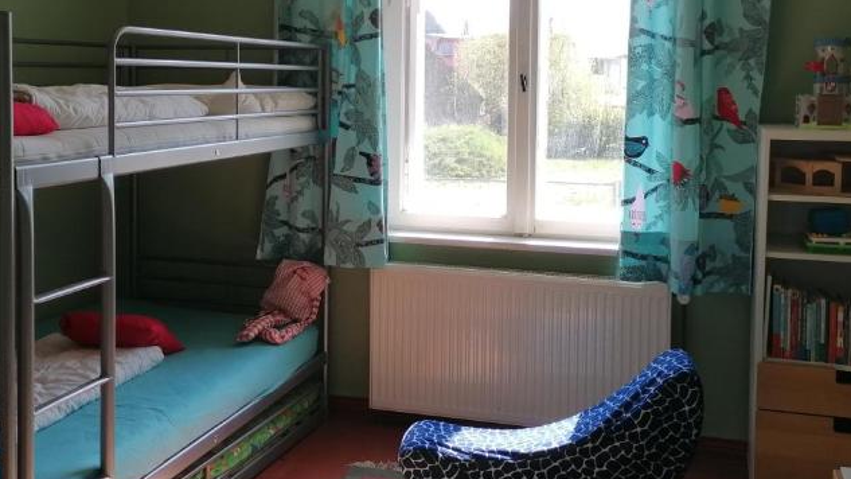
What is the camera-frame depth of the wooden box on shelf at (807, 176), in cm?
311.1
